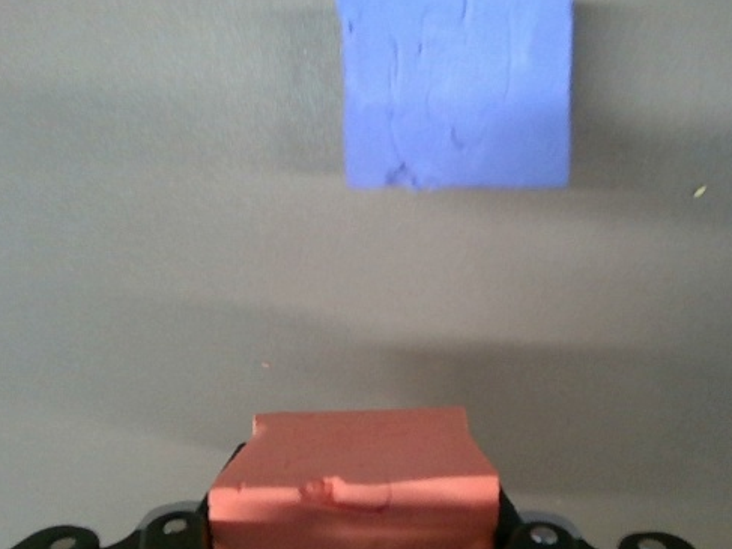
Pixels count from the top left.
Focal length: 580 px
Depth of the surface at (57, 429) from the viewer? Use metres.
0.29 m.

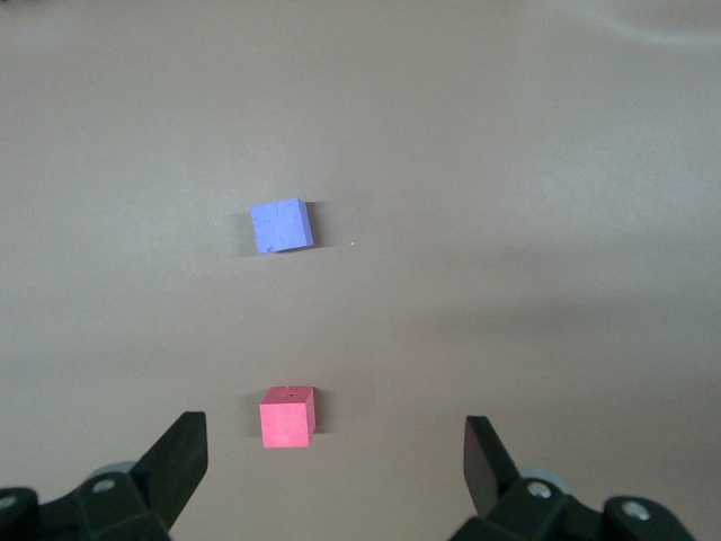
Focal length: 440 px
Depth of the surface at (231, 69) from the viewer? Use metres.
0.57 m.

